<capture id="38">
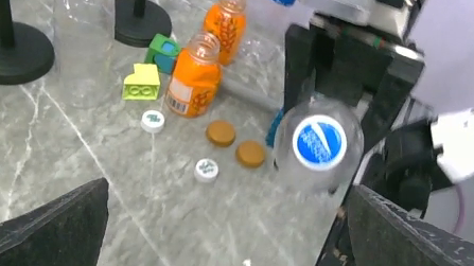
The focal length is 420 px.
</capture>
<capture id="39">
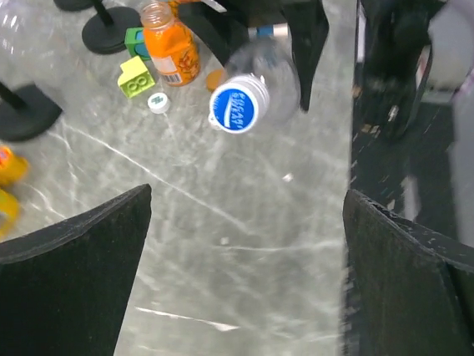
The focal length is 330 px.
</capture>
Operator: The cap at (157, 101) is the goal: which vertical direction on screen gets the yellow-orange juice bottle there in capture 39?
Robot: Down
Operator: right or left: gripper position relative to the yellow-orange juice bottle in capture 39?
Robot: Right
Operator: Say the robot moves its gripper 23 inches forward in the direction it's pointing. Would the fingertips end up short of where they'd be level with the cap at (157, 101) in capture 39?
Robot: No
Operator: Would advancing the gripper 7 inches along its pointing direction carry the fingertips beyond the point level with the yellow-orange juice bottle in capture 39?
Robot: No
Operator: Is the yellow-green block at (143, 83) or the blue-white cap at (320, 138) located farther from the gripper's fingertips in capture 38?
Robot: The yellow-green block
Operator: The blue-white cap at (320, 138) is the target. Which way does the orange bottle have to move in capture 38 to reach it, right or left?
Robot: Right
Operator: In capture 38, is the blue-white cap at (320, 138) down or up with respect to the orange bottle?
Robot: Down
